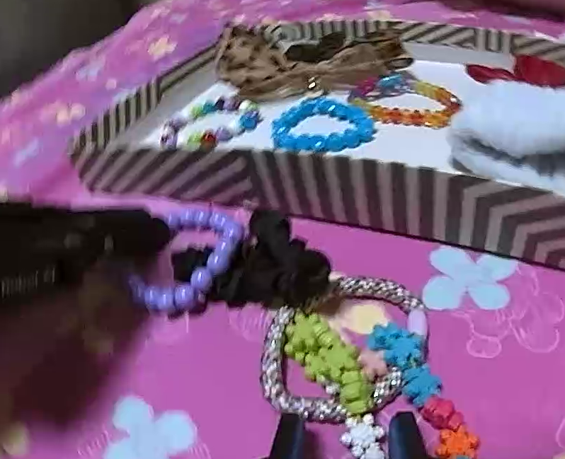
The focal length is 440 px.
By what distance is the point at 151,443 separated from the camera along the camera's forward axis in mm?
129

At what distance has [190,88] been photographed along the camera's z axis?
348 mm

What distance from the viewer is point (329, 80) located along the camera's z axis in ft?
0.98

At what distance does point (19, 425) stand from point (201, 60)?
1.009ft

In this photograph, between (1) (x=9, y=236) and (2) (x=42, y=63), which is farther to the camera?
(2) (x=42, y=63)

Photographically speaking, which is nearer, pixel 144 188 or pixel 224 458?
pixel 224 458

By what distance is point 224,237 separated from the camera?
0.574 feet

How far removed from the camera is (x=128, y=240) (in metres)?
0.18

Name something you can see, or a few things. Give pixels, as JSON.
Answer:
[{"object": "colorful flower-bead bracelet", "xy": [396, 385]}, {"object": "silver ring bracelet", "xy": [272, 365]}]

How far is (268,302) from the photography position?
164mm

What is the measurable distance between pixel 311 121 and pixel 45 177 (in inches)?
7.97

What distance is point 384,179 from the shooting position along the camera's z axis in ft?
0.53

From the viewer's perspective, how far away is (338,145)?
0.772ft

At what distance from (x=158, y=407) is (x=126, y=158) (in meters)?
0.14

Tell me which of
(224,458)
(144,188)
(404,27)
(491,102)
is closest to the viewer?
(224,458)

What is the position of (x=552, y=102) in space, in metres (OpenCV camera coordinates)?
(0.120, -0.065, 0.166)

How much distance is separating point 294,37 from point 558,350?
345 mm

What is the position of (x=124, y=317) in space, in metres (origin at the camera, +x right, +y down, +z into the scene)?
(-0.069, 0.036, 0.177)
